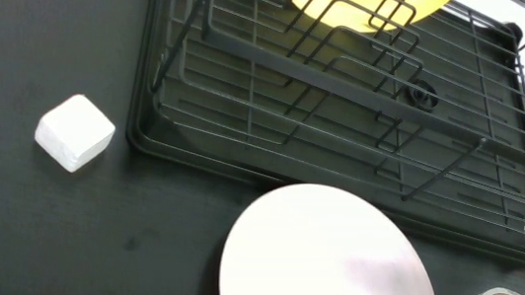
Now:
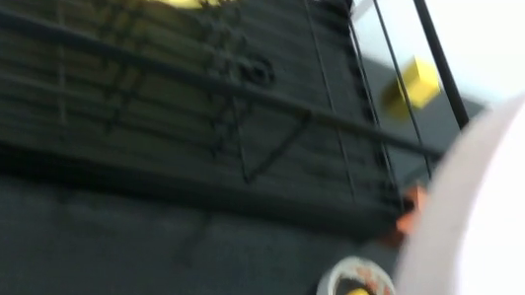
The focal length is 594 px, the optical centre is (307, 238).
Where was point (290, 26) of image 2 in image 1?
[456, 52]
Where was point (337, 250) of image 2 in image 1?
[481, 274]
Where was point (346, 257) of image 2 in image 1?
[492, 284]
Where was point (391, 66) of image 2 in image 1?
out of view
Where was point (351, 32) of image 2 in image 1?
[517, 60]
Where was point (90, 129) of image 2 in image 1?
[271, 141]
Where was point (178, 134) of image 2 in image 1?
[344, 151]
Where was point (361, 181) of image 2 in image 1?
[515, 209]
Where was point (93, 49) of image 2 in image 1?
[293, 73]
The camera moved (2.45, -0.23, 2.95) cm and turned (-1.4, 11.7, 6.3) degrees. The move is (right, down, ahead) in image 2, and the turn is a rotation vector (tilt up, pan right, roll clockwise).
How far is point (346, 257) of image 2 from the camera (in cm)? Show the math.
Same point in image 1: (492, 284)
Lens distortion: small
With the camera's turn undone = (492, 284) rotated by (1.4, -11.7, -6.3) degrees = (368, 255)
Shift in x = 368 - 346 = 22 px
Pixels from centre = 368 - 307 = 61 px
Depth = (focal length * move right - pixels from centre * move ahead) / shift = (594 * 2.45 - 61 * 2.95) / 22 = (1455.3 - 179.95) / 22 = 1275.35 / 22 = 58.0 cm
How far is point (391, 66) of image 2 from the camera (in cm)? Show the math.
Same point in image 1: out of view, so can't triangulate
Depth ≈ 81.5 cm
